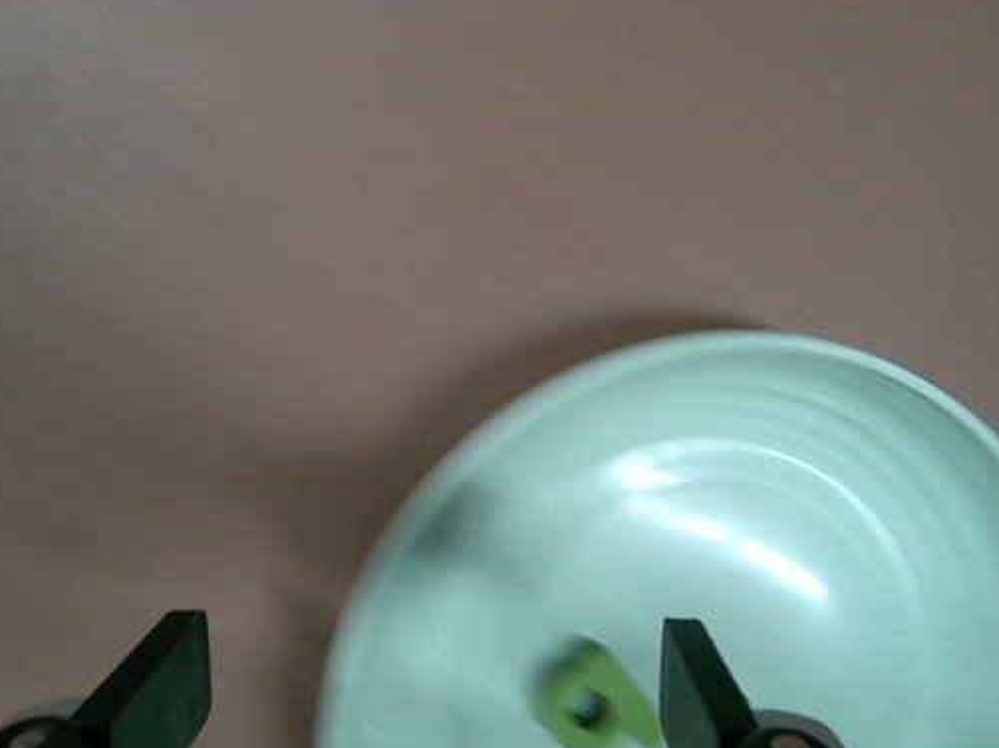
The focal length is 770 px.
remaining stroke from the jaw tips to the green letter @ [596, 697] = 3.7 centimeters
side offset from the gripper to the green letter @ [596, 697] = 4.0 centimeters to the right
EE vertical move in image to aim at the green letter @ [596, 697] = down
